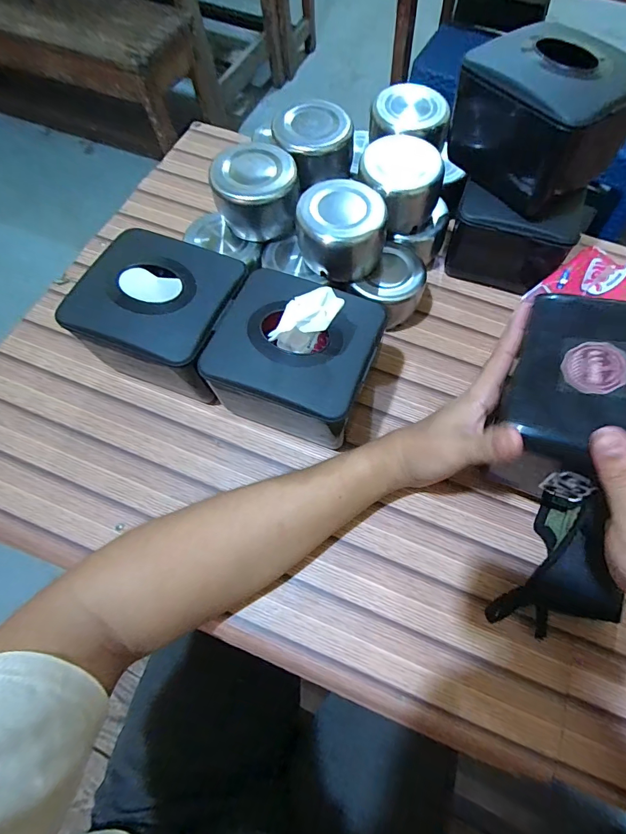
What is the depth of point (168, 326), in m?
0.321
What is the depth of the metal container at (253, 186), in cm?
38.3
